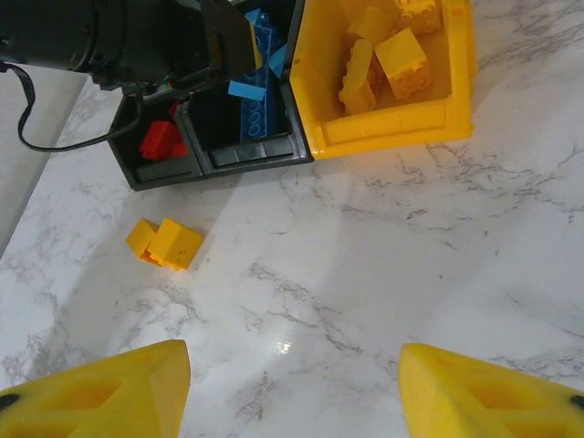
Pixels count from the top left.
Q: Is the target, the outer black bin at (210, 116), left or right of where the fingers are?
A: Should be left.
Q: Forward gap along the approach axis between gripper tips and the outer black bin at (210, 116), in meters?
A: Roughly 0.297 meters ahead of the tips.
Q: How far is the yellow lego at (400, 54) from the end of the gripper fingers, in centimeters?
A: Approximately 27.3 centimeters.
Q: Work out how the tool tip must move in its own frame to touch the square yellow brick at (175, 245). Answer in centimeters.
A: The fingertips will meet the square yellow brick at (175, 245) after a gripper-frame move of 11.5 centimeters left, 9.4 centimeters down and 23.4 centimeters forward.
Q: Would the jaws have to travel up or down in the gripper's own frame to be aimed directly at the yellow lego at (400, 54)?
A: To aim directly at the yellow lego at (400, 54), the end effector must shift, in its own frame, up.
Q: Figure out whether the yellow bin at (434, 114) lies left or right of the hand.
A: Right, as far as I can tell.
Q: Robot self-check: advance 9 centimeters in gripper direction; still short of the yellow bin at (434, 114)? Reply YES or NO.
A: YES
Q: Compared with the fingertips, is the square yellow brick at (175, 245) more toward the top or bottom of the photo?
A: The square yellow brick at (175, 245) is closer to the top edge than the fingertips.
